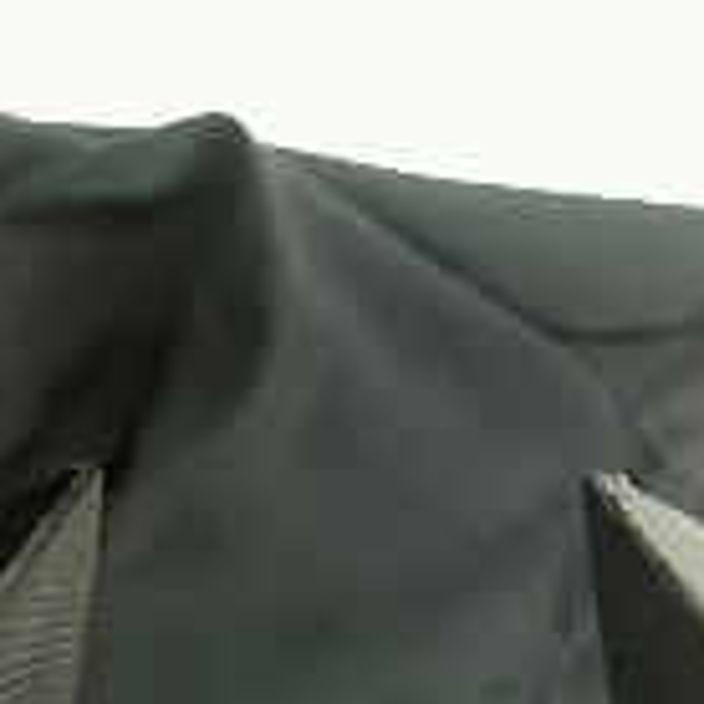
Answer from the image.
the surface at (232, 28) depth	9.3 inches.
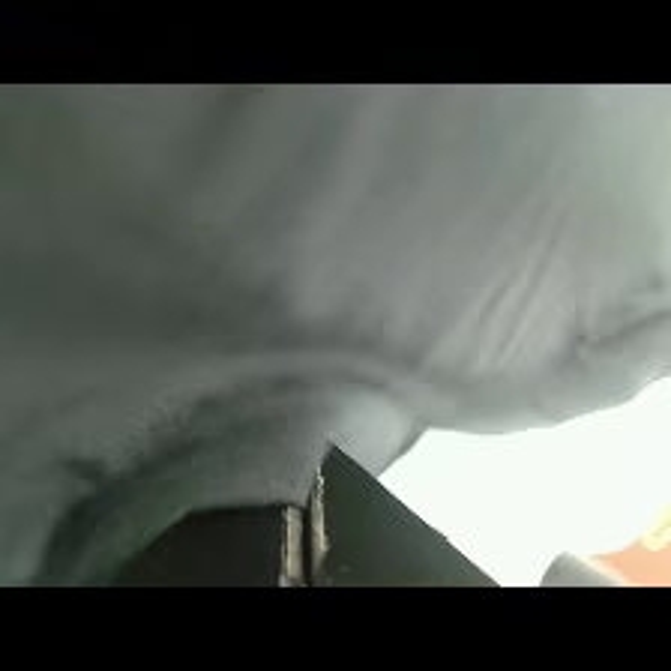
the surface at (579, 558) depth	27.3 inches.
